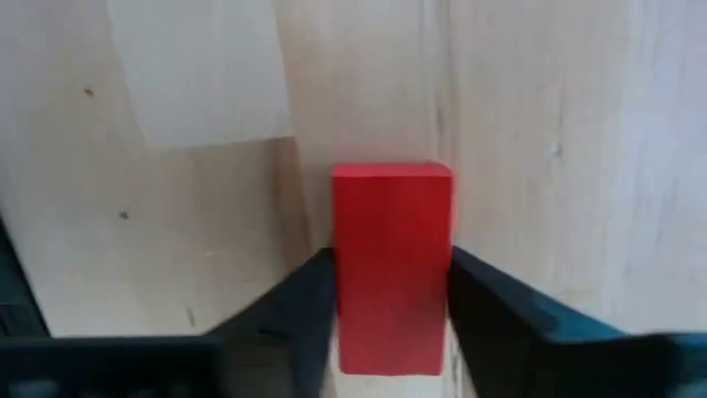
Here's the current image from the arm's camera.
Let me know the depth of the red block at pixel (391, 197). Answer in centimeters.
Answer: 8.3
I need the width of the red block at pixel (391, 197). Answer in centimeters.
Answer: 2.7
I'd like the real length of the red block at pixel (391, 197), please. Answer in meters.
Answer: 0.057
